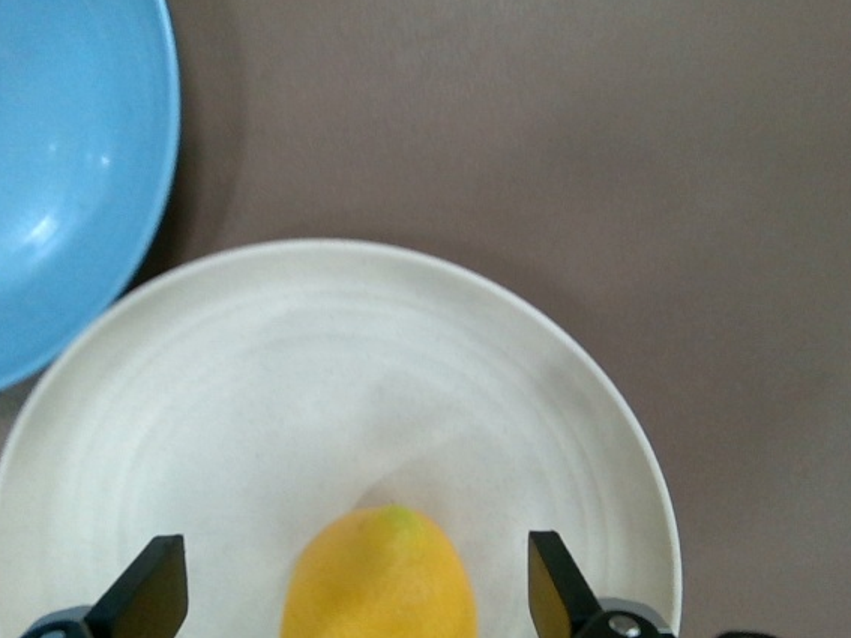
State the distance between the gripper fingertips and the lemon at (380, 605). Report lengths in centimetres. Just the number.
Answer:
2
